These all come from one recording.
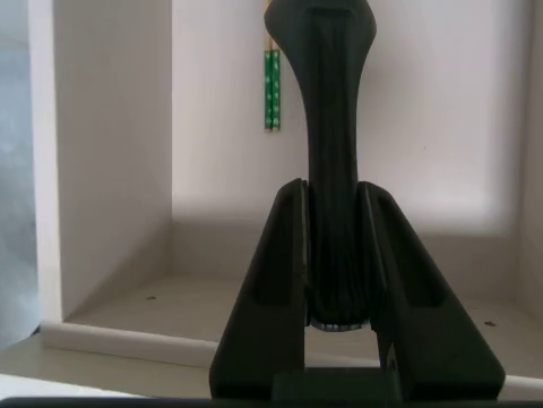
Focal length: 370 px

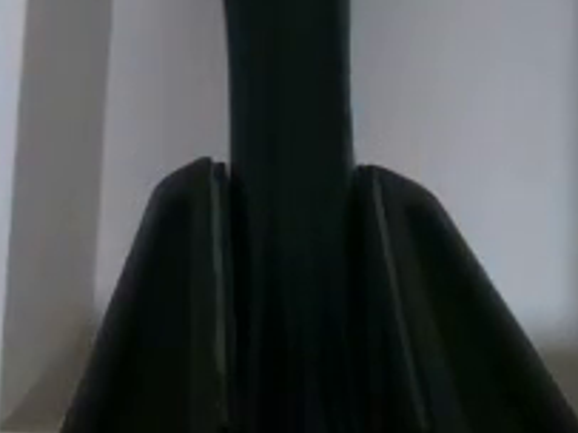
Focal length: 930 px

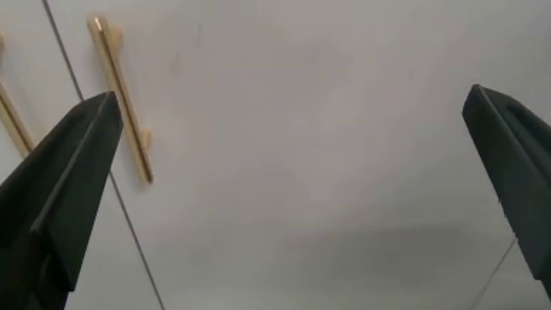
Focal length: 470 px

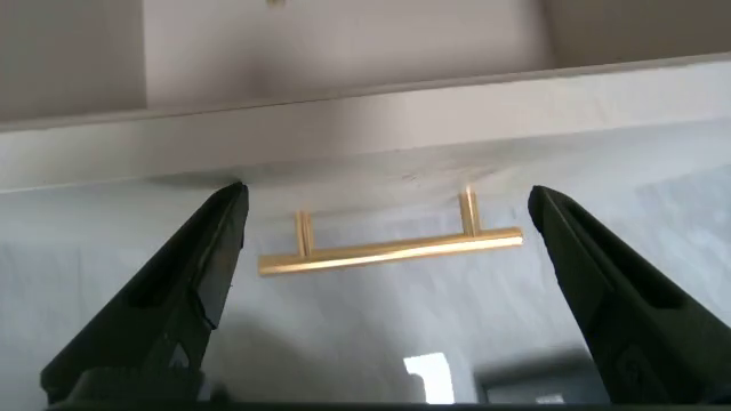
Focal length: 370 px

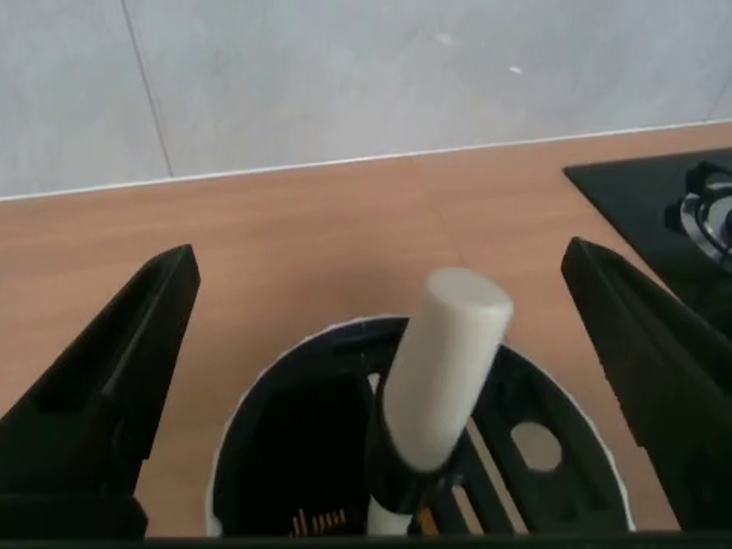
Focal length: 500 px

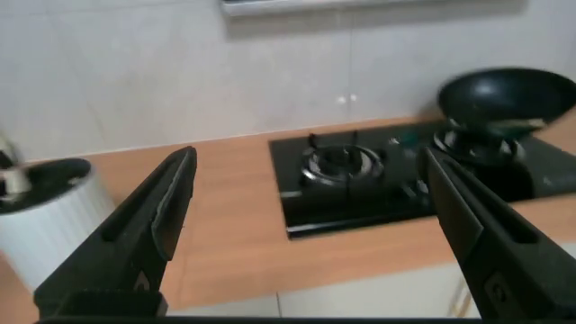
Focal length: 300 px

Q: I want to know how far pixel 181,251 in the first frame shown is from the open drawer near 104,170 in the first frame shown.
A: around 12.5 centimetres
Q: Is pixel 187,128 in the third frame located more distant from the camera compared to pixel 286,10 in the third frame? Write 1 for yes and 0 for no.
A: 1
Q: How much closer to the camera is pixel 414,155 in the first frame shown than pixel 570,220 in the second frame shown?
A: 25.7 centimetres
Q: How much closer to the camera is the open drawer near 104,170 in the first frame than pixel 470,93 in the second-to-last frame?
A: 36.6 centimetres
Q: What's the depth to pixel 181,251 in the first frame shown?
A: around 38.6 centimetres
